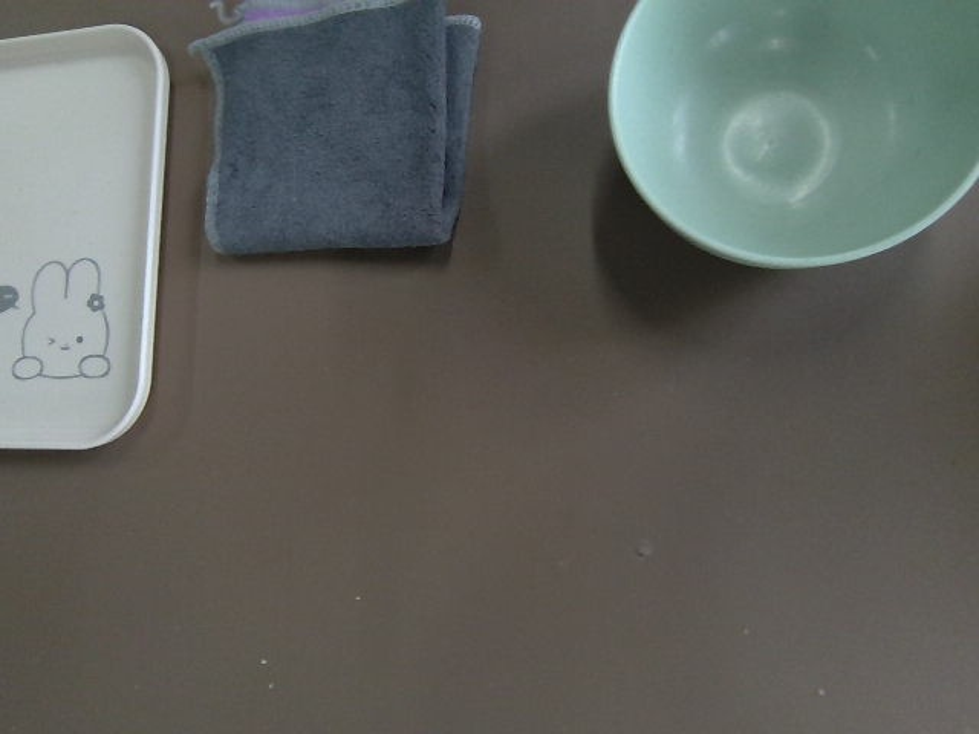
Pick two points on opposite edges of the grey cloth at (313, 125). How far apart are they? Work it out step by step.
True size ≈ 12.9 cm
Edges: (216, 130), (469, 119)
Size in the image = √((469 - 216)² + (130 - 119)²) = 253 px
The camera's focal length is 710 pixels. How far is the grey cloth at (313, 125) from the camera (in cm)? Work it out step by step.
Depth = focal length · true size / size in the image = 710 · 12.9 / 253 = 36.2 cm
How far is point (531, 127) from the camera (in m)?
0.33
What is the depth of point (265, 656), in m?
0.33
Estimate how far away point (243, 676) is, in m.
0.33
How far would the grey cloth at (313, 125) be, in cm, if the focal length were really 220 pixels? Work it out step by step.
Depth = focal length · true size / size in the image = 220 · 12.9 / 253 = 11.2 cm
